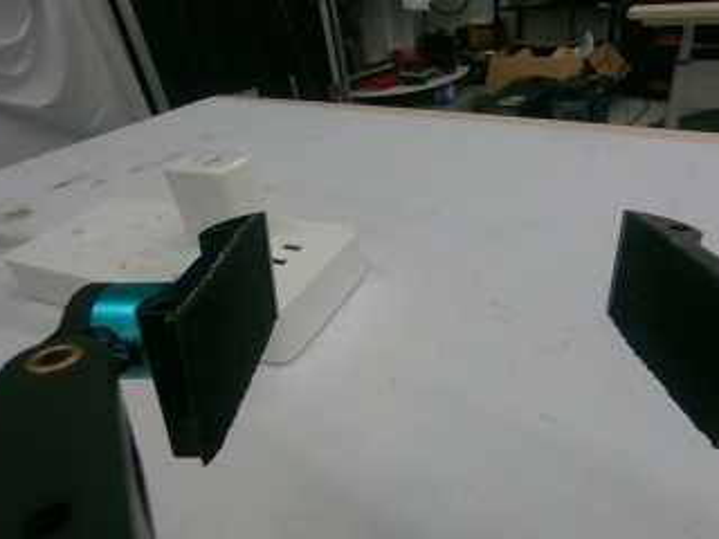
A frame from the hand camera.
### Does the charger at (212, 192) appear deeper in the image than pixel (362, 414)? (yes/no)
Yes

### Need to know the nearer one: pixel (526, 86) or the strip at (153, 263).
The strip at (153, 263)

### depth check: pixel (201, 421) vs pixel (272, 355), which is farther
Pixel (272, 355)

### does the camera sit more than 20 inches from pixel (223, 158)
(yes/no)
No

